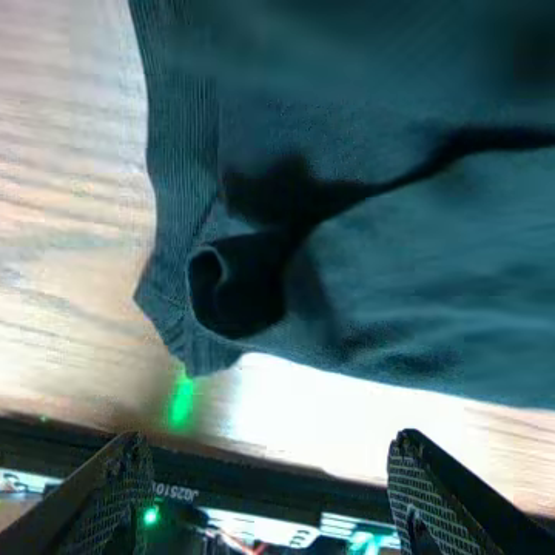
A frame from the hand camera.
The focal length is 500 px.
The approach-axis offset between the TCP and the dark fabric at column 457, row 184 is 3 cm.
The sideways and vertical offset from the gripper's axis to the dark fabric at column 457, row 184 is 4 cm right and 4 cm up.
